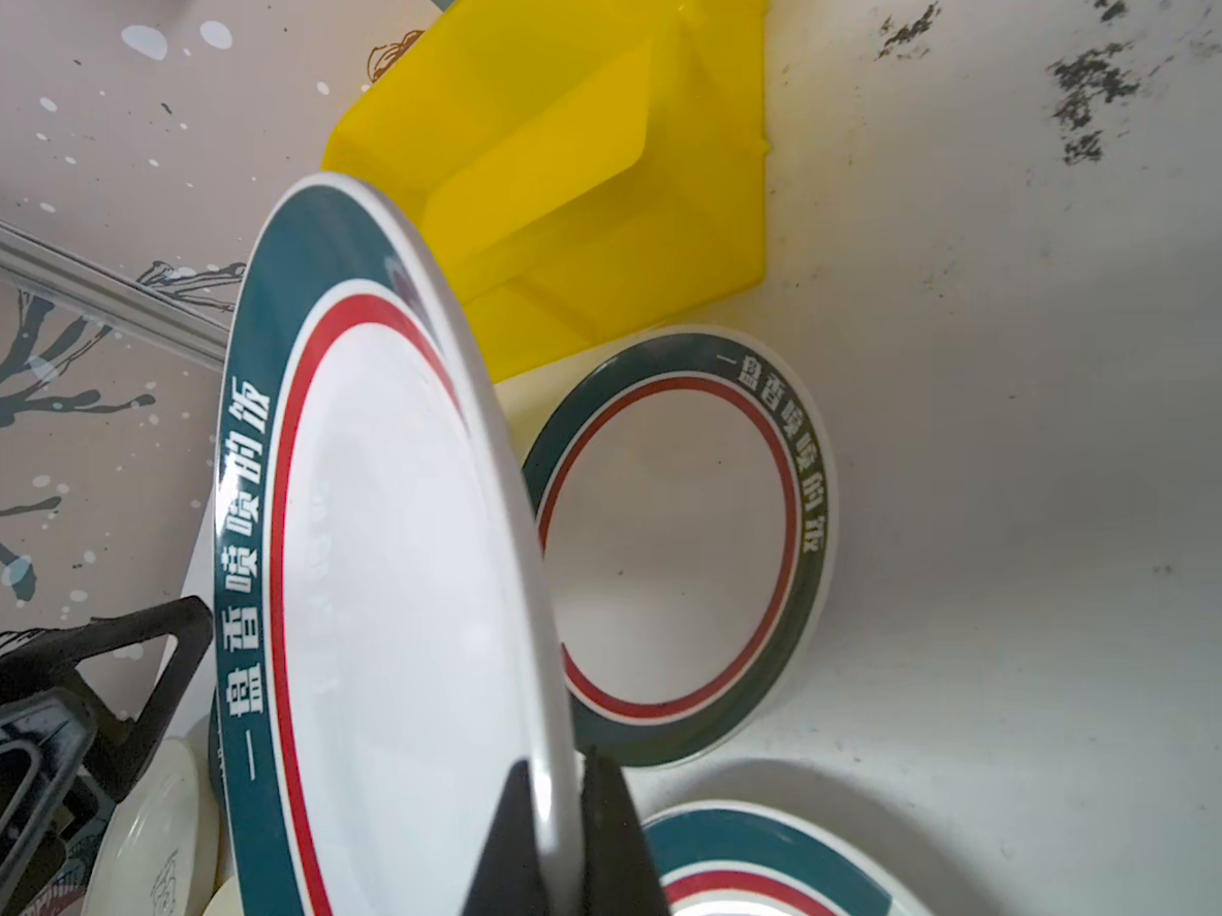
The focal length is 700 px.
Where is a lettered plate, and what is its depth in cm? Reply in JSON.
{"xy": [385, 622], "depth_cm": 16.6}
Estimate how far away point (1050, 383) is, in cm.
22.7
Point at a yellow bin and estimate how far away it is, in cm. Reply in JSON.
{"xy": [558, 131], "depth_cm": 50.7}
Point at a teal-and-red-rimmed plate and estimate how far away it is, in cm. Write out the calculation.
Location: (682, 484)
Endpoints: (651, 334), (730, 734)
Span in the image = √((730 - 651)² + (734 - 334)²) = 408 px
Actual span ≈ 17.0 cm
Distance from the camera = focal length · actual span / span in the image = 700 · 17.0 / 408 = 29.2 cm
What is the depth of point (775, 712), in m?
0.254
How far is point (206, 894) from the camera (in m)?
0.458
